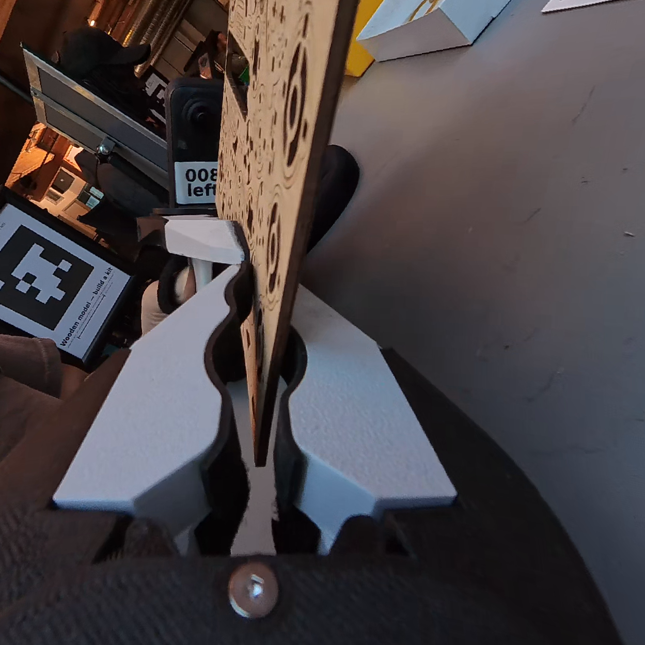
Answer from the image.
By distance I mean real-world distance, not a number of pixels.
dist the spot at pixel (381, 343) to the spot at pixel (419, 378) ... 10 cm
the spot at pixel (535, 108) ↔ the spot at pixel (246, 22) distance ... 13 cm
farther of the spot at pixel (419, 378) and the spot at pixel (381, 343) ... the spot at pixel (381, 343)
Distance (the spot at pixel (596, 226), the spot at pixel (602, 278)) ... 2 cm
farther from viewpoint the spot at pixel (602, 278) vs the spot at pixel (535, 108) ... the spot at pixel (535, 108)
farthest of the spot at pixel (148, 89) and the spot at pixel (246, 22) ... the spot at pixel (148, 89)
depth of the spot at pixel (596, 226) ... 14 cm
